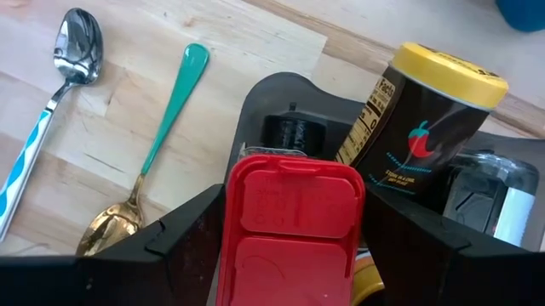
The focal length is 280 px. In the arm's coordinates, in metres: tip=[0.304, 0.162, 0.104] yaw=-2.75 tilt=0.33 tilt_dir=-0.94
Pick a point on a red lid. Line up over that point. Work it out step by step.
Red lid: at (294, 211)
Spot straight below the gripper: (298, 199)
Error right in the image ~ -0.001 m
Error up in the image ~ 0.002 m
Image right, in the arm's axes = (cos(yaw), sin(yaw)) = (cos(-2.75), sin(-2.75)) = (-0.924, -0.382)
Image up, in the arm's axes = (-sin(yaw), cos(yaw)) = (0.382, -0.924)
Move = error right * image right + error up * image up = -0.001 * (-0.924, -0.382) + 0.002 * (0.382, -0.924) = (0.002, -0.001) m
Goal = tip + move = (0.304, 0.162) + (0.002, -0.001) = (0.306, 0.161) m
Length of the move = sqrt(0.002**2 + (-0.001)**2) = 0.002 m
Lined up already (within 0.02 m)? 0.002 < 0.02, so yes
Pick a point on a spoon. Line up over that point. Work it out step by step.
Spoon: at (116, 223)
Spot straight below the gripper: (298, 199)
Error right in the image ~ -0.138 m
Error up in the image ~ -0.040 m
Image right, in the arm's axes = (cos(yaw), sin(yaw)) = (cos(-2.75), sin(-2.75)) = (-0.924, -0.382)
Image up, in the arm's axes = (-sin(yaw), cos(yaw)) = (0.382, -0.924)
Move = error right * image right + error up * image up = -0.138 * (-0.924, -0.382) + (-0.040) * (0.382, -0.924) = (0.112, 0.090) m
Goal = tip + move = (0.304, 0.162) + (0.112, 0.090) = (0.416, 0.252) m
Length of the move = sqrt(0.112**2 + 0.090**2) = 0.144 m
Lined up already (within 0.02 m)? 0.144 >= 0.02, so no
